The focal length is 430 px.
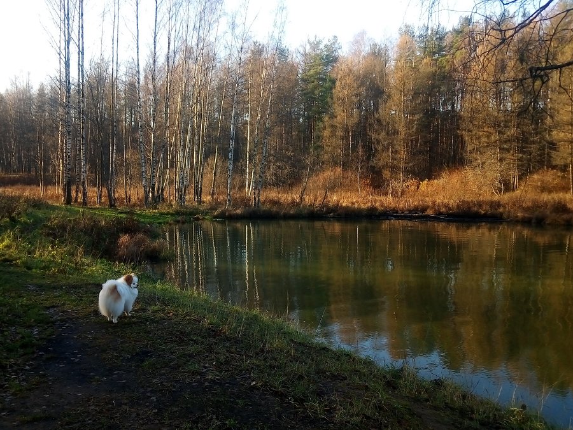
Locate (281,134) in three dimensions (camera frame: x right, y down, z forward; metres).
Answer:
(-0.57, -8.58, 45.97)

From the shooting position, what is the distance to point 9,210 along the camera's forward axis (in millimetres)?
13035

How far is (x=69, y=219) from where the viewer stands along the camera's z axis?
13.0 m

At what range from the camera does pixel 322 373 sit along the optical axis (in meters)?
5.22

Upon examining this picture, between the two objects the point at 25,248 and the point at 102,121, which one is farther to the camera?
the point at 102,121

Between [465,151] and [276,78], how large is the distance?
20.4 m

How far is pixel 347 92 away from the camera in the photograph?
41.9 m

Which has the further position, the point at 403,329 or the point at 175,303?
the point at 403,329

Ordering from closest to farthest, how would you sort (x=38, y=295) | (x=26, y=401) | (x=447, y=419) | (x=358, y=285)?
(x=26, y=401), (x=447, y=419), (x=38, y=295), (x=358, y=285)

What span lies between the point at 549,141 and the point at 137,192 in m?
31.7

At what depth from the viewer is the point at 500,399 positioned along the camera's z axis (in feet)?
20.3

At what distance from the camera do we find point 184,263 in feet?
47.2

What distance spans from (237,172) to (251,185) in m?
5.97

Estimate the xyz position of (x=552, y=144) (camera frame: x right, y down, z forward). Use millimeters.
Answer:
(20324, -5429, 35113)

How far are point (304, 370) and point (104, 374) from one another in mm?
2186

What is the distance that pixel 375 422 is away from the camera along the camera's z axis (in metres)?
4.01

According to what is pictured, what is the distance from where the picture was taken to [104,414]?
3408 millimetres

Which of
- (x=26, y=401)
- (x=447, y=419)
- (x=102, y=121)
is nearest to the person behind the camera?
(x=26, y=401)

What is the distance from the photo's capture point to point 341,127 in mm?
43421

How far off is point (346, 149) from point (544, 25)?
40557 millimetres

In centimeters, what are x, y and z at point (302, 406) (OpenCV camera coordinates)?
(14, 180, 410)

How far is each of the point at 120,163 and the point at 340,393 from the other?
37.1 m

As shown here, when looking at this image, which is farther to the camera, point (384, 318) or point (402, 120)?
point (402, 120)
